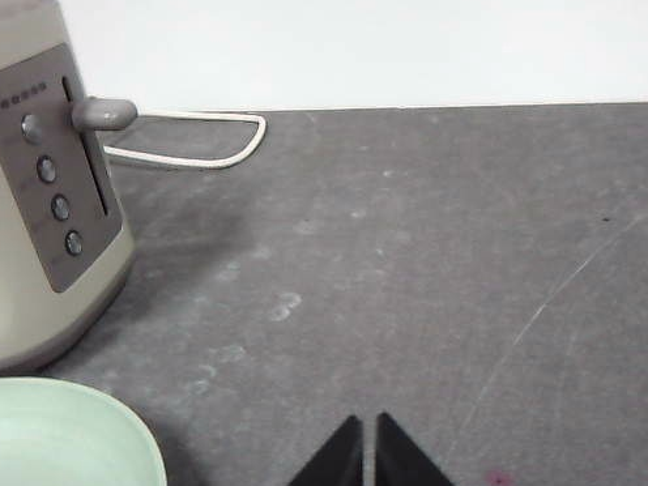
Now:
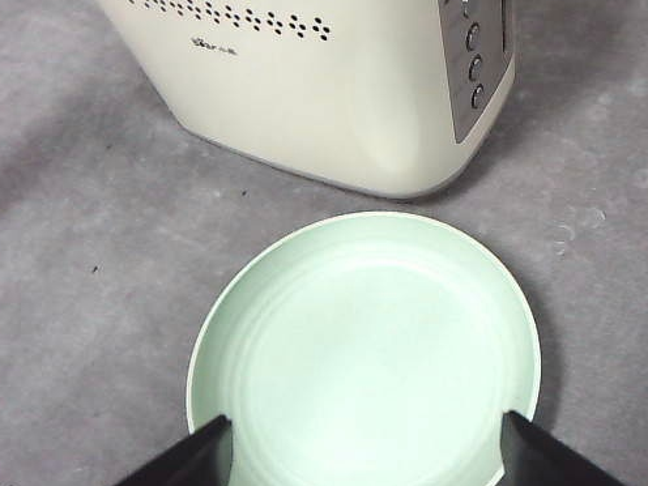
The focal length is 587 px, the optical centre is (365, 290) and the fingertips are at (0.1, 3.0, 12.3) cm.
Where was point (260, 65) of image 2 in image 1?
out of view
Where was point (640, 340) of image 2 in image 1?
[299, 450]
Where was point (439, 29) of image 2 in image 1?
out of view
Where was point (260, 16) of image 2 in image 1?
out of view
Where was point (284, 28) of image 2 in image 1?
out of view
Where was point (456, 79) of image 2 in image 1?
[31, 210]
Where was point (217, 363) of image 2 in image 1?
out of view
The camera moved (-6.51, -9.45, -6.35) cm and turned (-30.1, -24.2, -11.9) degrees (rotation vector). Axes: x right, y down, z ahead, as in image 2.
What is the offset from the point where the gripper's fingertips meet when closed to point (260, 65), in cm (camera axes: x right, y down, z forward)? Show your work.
Match in image 1: out of view, so can't triangulate
Depth ≈ 32.9 cm
Right of the camera = (x − centre x) × depth ÷ focal length = (260 − 365) × 32.9 ÷ 587 = -5.9 cm
Down from the camera = (y − centre y) × depth ÷ focal length = (65 − 290) × 32.9 ÷ 587 = -12.6 cm
Offset = (right, down, depth) − fingertips = (-5.9, -12.6, 32.9) − (0.1, 3.0, 12.3) = (-6.0, -15.6, 20.6) cm
Would the fingertips close on that exact spot? no
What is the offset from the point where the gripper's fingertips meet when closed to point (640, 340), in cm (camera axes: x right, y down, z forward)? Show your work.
Match in image 1: (299, 450)
Lens distortion: small
Corrected for the turn = (299, 450) rotated by (30.1, 24.2, 11.9) degrees = (558, 142)
Shift in y = 142 − 340 = -198 px
Pixels from centre = 142 − 290 = -148 px
Depth = (focal length × move down − pixels from centre × move ahead) ÷ shift = (587 × (-9.45) − (-148) × (-6.35)) ÷ (-198) = (-5547.15 − 939.8) ÷ (-198) = -6486.95 ÷ (-198) = 32.8 cm
Right of the camera ≈ 15.2 cm
Down from the camera ≈ 2.7 cm
Offset = (right, down, depth) − fingertips = (15.2, 2.7, 32.8) − (0.1, 3.0, 12.3) = (15.1, -0.3, 20.5) cm
Would the fingertips close on that exact spot? no
